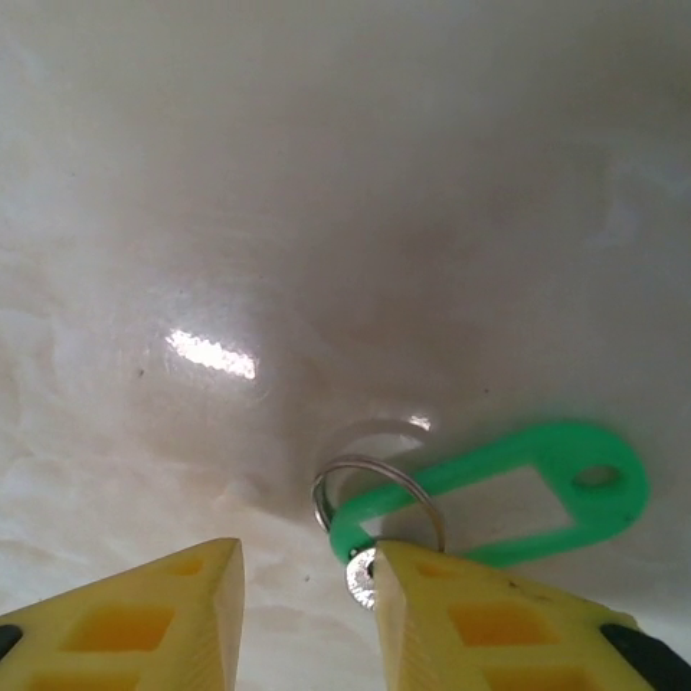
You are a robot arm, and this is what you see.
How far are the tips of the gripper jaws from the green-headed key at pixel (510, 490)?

roughly 0.034 metres

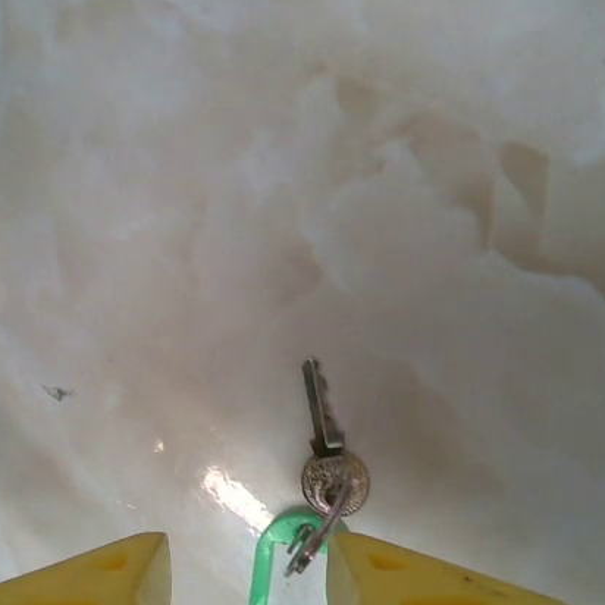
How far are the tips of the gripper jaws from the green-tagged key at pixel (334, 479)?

roughly 0.039 metres

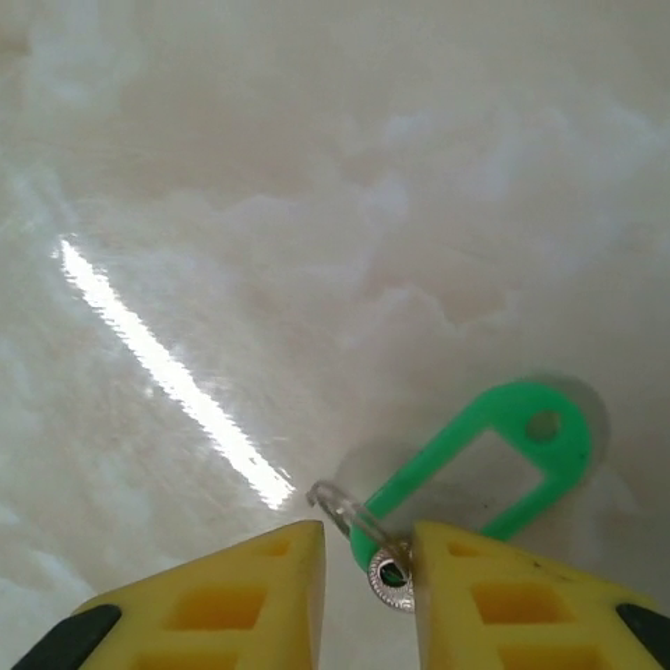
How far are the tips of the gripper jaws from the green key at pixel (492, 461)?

roughly 0.026 metres

